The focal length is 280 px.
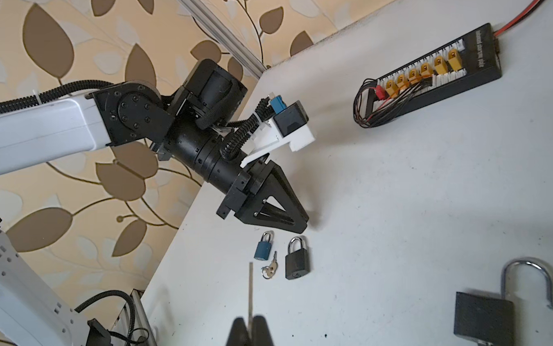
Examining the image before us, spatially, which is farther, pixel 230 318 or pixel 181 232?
pixel 181 232

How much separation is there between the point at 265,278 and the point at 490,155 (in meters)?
0.284

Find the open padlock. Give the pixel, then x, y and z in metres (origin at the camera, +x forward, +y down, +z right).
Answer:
(484, 318), at (0.201, 0.093, 0.139)

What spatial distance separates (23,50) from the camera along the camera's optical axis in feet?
1.888

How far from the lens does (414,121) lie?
34.3cm

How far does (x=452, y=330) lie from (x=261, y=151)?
222mm

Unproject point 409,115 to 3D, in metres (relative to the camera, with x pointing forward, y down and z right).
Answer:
(0.355, -0.065, 0.160)

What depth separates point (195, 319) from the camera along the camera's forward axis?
1.480 feet

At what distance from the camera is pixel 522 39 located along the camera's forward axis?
0.988ft

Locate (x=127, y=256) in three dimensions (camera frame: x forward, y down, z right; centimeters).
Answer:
(70.9, 21.3, -40.5)

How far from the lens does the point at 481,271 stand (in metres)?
0.224

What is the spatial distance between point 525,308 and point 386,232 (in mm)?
113

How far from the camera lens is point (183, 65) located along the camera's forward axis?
2.606 ft

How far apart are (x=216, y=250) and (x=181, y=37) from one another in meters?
0.602

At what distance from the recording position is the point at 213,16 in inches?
31.74

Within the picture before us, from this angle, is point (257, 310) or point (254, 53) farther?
point (254, 53)

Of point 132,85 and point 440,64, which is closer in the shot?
point 132,85

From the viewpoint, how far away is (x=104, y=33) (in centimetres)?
67.1
